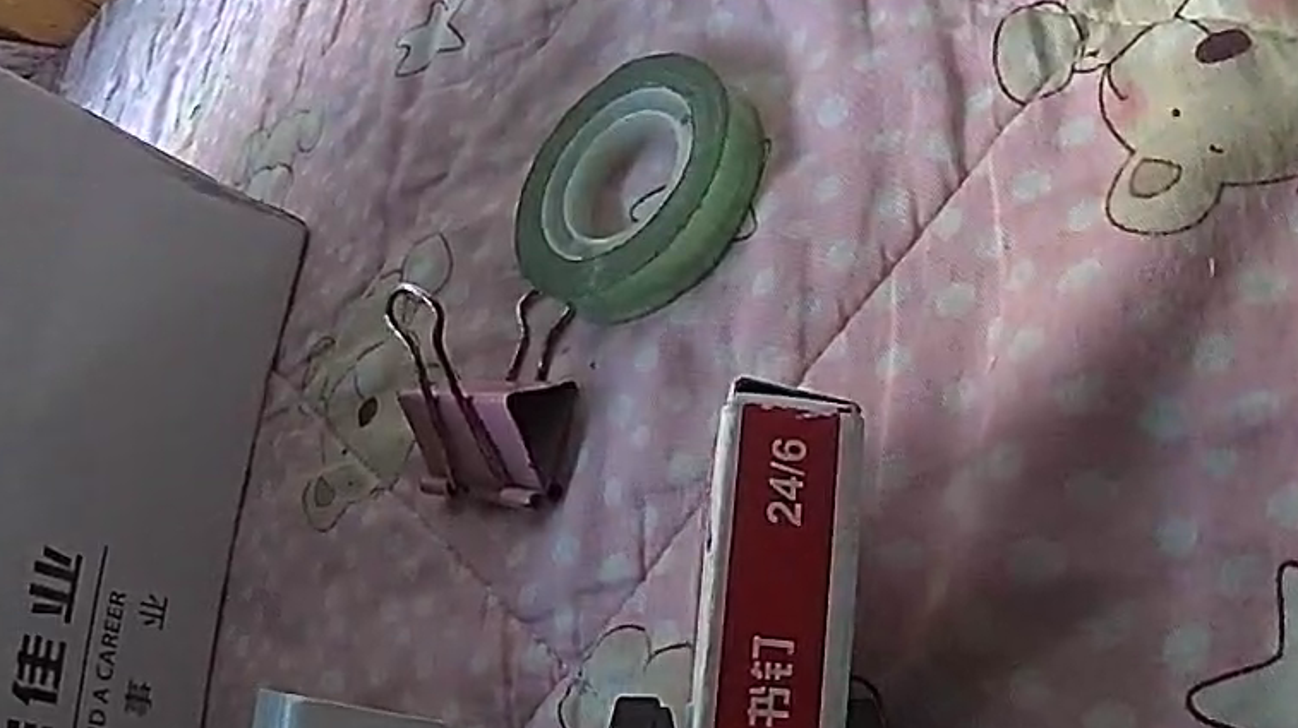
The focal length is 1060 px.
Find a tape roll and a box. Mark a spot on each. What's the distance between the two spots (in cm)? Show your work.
Tape roll: at (612, 274), depth ≈ 16.9 cm
Box: at (774, 644), depth ≈ 10.2 cm
Difference in the image plane ≈ 5.4 cm
Depth difference = 16.9 - 10.2 = 6.7 cm
Straight-line distance = √(difference in the image plane² + depth difference²) = √(5.4² + 6.7²) = 8.6 cm
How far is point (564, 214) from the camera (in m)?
0.181
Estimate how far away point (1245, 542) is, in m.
0.103
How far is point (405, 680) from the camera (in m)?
0.181
